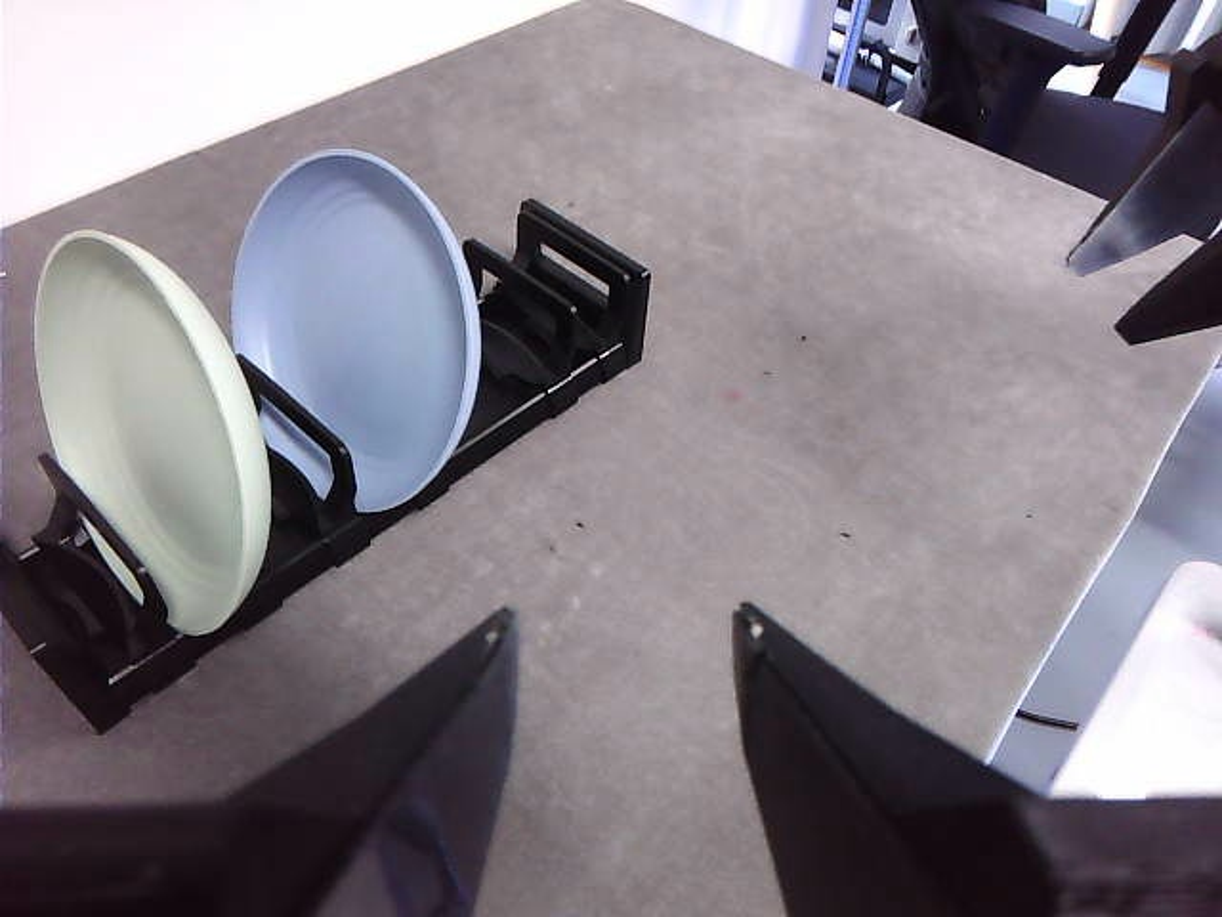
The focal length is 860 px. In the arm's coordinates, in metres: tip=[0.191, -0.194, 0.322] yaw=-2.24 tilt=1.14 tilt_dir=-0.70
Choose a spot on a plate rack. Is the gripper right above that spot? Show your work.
Plate rack: pixel (562, 304)
Spot straight below the gripper: below the picture
Gap right in the picture ≈ -0.029 m
Gap up in the picture ≈ 0.383 m
Picture right, in the arm's axes = (cos(yaw), sin(yaw)) = (cos(-2.24), sin(-2.24)) = (-0.620, -0.784)
Picture up, in the arm's axes = (-sin(yaw), cos(yaw)) = (0.784, -0.620)
Move = gap right × picture right + gap up × picture up = -0.029 × (-0.620, -0.784) + 0.383 × (0.784, -0.620) = (0.318, -0.215) m
Goal = tip + move = (0.191, -0.194) + (0.318, -0.215) = (0.509, -0.409) m
Distance to move = √(0.318² + (-0.215)²) = 0.384 m
Lined up (within 0.02 m)? 0.384 ≥ 0.02, so no
